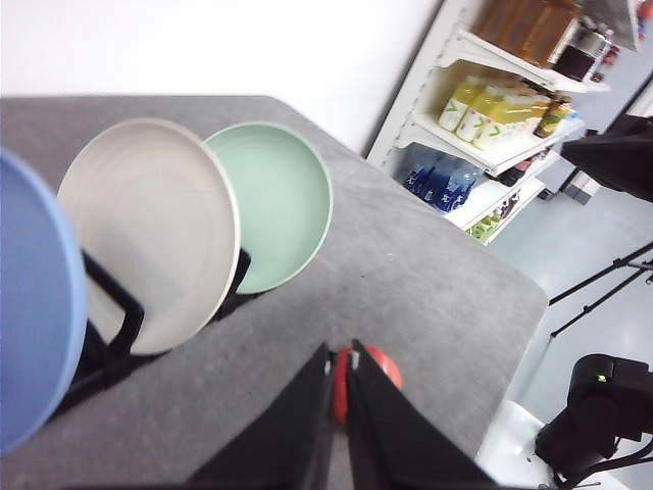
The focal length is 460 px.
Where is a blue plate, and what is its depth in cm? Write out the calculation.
Position in the image: (42, 267)
Opposite edges: (43, 182), (43, 423)
Size in the image = 423 − 182 = 241 px
Physical size ≈ 14.7 cm
Distance = focal length × physical size / size in the image = 460 × 14.7 / 241 = 28.1 cm
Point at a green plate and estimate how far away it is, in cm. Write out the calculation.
Position in the image: (278, 174)
Opposite edges: (259, 123), (292, 275)
Size in the image = √((292 − 259)² + (275 − 123)²) = 156 px
Physical size ≈ 19.2 cm
Distance = focal length × physical size / size in the image = 460 × 19.2 / 156 = 56.6 cm
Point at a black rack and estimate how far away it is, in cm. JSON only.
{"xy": [105, 364], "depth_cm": 39.2}
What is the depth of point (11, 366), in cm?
31.9
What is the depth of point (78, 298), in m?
0.279
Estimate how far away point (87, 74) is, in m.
0.781
